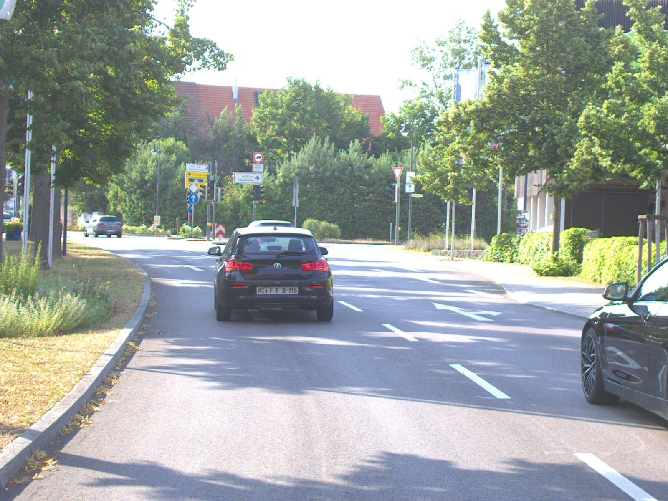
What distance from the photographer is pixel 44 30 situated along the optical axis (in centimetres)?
2171

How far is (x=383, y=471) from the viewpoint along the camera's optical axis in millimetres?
8860

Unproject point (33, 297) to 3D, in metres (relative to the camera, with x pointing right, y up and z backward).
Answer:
(-3.96, -0.61, -18.90)

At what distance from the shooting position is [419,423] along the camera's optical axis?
1088cm

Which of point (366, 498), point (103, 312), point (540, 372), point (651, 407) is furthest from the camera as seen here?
point (103, 312)

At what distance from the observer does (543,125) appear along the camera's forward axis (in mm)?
37620

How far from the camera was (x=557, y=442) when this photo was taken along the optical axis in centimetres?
1006

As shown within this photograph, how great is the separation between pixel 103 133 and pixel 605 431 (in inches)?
1042

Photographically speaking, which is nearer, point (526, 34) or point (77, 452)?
point (77, 452)

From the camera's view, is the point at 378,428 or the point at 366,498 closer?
the point at 366,498

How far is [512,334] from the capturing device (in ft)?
65.2

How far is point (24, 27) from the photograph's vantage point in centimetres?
1964

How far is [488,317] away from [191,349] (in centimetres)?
753

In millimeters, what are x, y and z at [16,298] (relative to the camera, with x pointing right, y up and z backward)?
(-4149, -625, -18708)

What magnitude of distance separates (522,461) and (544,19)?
2930 centimetres

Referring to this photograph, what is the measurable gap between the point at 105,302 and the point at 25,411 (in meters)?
9.72

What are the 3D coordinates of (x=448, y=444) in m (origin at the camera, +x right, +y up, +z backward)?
(0.79, -1.33, -9.85)

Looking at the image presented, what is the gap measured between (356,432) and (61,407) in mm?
2260

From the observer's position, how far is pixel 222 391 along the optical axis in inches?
506

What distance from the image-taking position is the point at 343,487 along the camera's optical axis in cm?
829

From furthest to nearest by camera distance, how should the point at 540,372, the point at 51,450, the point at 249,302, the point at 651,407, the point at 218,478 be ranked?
1. the point at 249,302
2. the point at 540,372
3. the point at 651,407
4. the point at 51,450
5. the point at 218,478

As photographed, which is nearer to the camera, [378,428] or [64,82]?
[378,428]

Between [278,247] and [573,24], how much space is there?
20720mm
